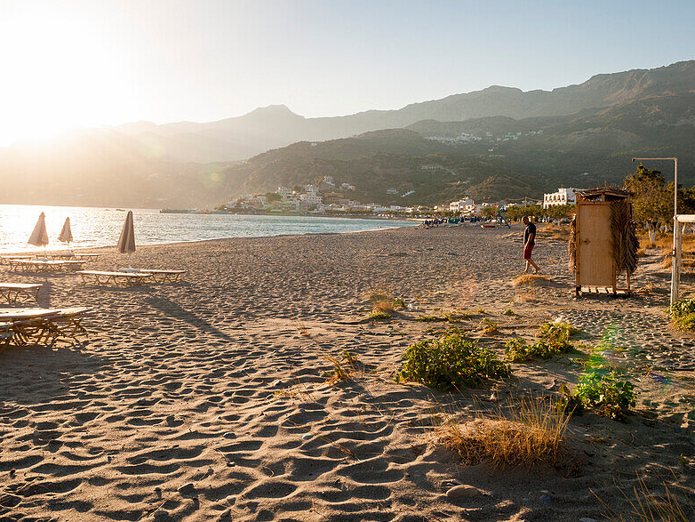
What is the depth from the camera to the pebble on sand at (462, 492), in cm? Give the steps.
Edge pixels: (445, 493), (479, 490)
Actual span across the view ~ 21.3 cm
Span in pixels = sqrt((479 - 445)**2 + (493 - 490)**2) = 34 px
Focal length ~ 500 px
Distance from the camera = focal length * actual span / span in pixels = 500 * 21.3 / 34 = 313.2 cm
